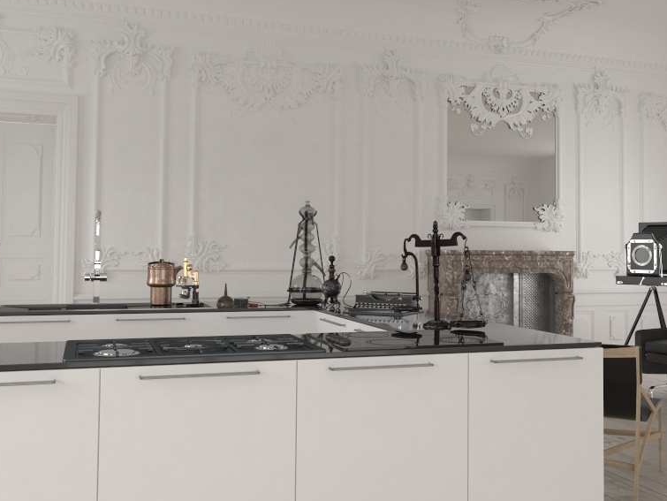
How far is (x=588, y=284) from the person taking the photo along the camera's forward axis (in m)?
8.75

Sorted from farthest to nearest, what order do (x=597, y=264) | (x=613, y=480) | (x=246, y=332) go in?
(x=597, y=264) → (x=246, y=332) → (x=613, y=480)

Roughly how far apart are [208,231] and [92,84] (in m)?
1.71

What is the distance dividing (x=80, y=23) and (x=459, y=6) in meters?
3.73

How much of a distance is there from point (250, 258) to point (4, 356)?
508 centimetres

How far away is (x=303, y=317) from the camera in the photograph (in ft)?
15.5

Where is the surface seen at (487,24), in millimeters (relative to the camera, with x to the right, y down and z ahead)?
(1651, -2430, 8234)

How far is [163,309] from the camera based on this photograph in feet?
14.7

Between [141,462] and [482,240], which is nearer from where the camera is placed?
[141,462]

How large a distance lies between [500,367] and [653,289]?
4.87 meters

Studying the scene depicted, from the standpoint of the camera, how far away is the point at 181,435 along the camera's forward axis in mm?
2503

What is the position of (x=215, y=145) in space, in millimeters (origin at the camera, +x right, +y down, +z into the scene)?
(-1130, -1008, 7496)

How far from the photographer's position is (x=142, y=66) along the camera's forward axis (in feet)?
23.9

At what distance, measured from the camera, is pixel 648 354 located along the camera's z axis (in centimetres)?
629

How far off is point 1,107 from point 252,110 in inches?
87.5

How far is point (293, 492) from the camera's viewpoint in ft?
8.57

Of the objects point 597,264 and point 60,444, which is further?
point 597,264

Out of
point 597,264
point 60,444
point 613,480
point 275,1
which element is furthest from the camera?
point 597,264

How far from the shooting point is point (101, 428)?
2433 mm

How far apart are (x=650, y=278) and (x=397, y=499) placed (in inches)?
196

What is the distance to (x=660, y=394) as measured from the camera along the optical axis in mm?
6721

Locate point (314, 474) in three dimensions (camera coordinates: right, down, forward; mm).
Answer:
(-63, 744, 2632)

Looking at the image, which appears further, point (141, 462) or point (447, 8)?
point (447, 8)
